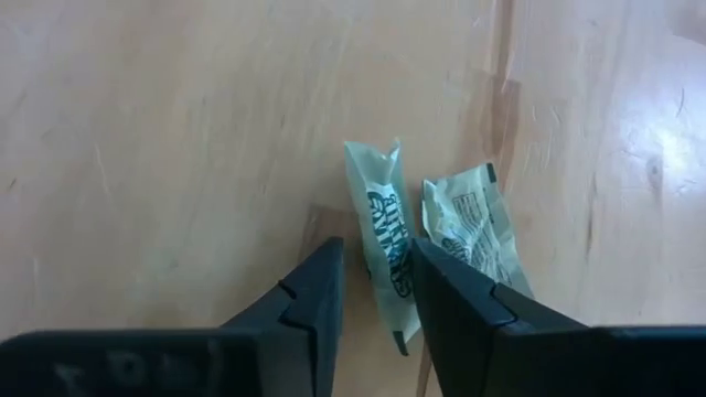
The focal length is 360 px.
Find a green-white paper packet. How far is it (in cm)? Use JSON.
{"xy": [373, 169], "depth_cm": 9.7}
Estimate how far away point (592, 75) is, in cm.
13.9
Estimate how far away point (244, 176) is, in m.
0.107
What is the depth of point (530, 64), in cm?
13.4
